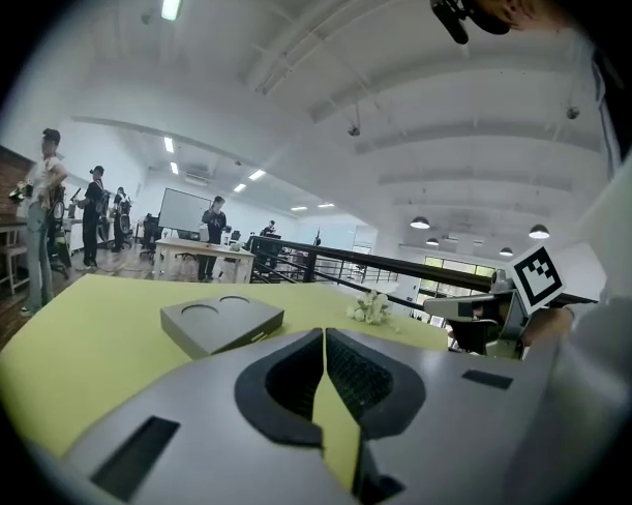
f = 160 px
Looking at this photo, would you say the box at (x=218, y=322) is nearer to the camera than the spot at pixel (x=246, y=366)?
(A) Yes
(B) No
B
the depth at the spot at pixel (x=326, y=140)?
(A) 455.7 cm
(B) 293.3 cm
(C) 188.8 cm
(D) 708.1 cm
B
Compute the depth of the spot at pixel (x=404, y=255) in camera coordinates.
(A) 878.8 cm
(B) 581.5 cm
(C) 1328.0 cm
B
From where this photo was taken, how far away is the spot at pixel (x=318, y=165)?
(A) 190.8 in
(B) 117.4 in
B
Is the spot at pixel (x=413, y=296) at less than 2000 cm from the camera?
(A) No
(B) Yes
B
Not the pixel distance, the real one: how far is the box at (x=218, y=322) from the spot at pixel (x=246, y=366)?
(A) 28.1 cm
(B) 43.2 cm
A
